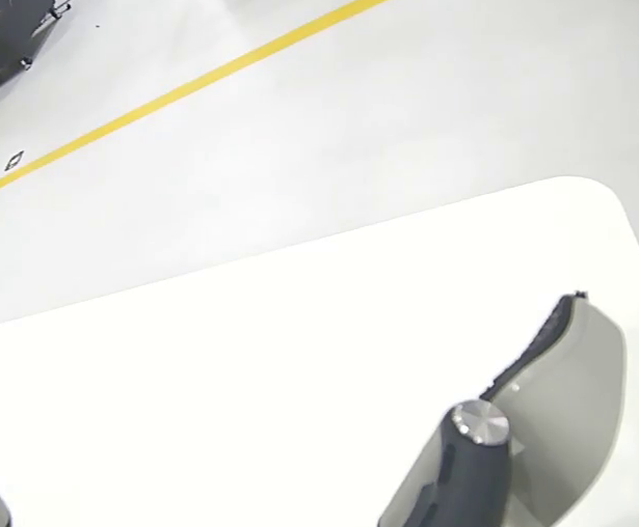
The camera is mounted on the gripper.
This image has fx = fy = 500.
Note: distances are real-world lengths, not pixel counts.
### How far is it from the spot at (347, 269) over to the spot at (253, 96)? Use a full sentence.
Between the spot at (347, 269) and the spot at (253, 96), the distance is 151 cm.

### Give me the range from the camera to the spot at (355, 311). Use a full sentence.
The distance from the camera to the spot at (355, 311) comes out to 33 cm.

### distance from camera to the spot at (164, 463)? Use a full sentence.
In this image, the depth of the spot at (164, 463) is roughly 33 cm.

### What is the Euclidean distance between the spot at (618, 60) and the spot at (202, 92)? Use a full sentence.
The vector from the spot at (618, 60) to the spot at (202, 92) has a length of 135 cm.

